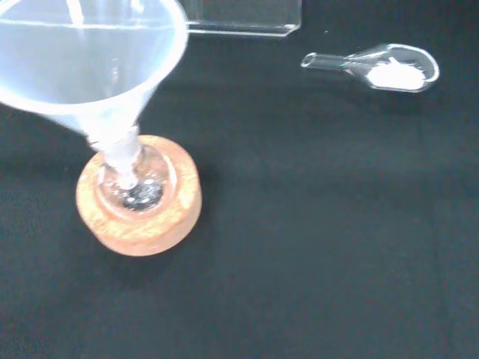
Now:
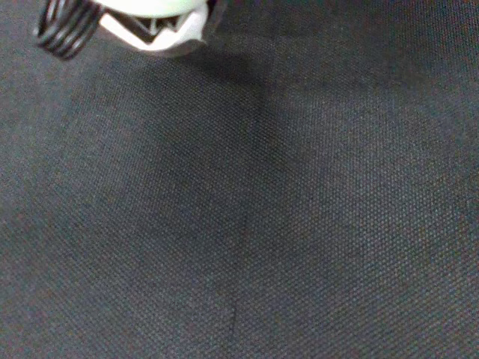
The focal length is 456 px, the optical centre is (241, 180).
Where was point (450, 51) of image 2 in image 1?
out of view
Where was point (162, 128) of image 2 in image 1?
[390, 145]
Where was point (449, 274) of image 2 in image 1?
out of view
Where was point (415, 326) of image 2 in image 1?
out of view
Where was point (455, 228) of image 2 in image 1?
out of view
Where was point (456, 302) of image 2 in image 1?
out of view
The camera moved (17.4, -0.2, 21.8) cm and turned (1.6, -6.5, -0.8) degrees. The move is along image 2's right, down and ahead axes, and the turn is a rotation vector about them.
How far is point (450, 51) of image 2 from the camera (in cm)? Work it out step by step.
In image 1: out of view, so can't triangulate
Depth by eye ~ 12.5 cm
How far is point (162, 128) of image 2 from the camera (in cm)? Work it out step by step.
In image 1: (390, 145)
Lens distortion: small
Corrected for the turn = (390, 145) rotated by (-1.6, 6.5, 0.8) degrees = (450, 159)
Shift in x = 450 - 162 = 288 px
Pixels from centre = 450 - 241 = 209 px
Depth = (focal length * move right - pixels from centre * move ahead) / shift = (456 * 17.4 - 209 * 21.8) / 288 = (7934.4 - 4556.2) / 288 = 3378.2 / 288 = 11.7 cm
